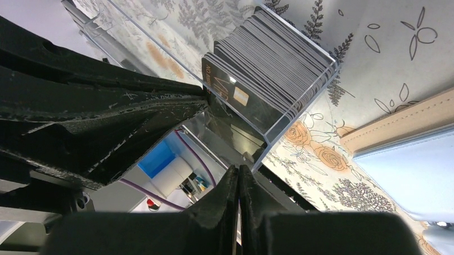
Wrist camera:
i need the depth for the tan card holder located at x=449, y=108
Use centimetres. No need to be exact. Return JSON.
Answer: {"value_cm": 10}
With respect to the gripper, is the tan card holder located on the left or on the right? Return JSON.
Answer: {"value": "right"}
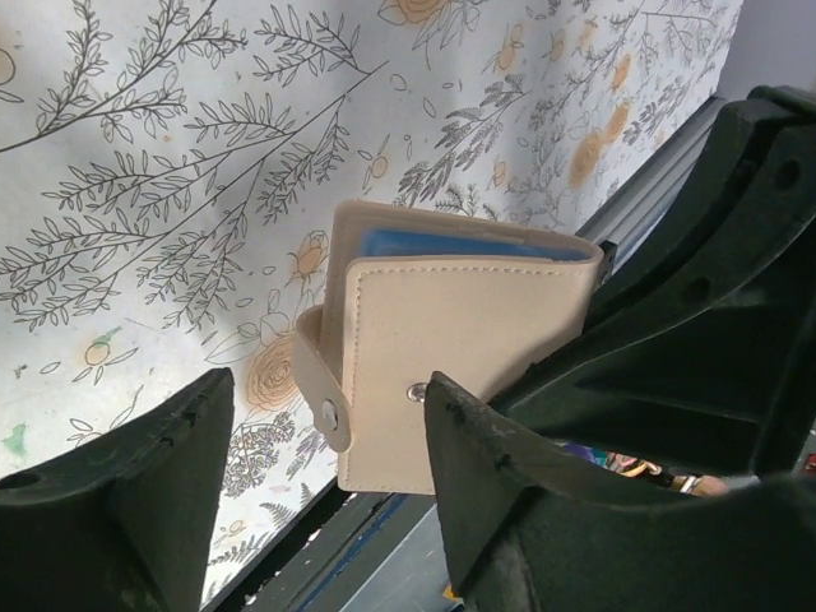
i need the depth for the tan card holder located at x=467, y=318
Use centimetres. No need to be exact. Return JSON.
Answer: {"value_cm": 16}
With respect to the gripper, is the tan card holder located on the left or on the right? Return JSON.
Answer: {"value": "right"}
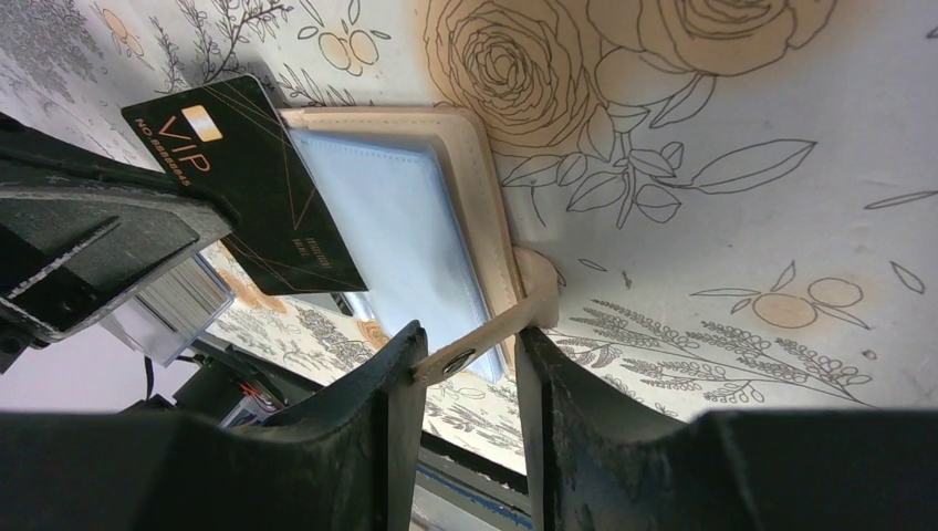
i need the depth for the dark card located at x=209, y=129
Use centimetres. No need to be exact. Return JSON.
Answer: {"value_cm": 15}
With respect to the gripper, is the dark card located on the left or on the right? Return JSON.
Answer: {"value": "left"}
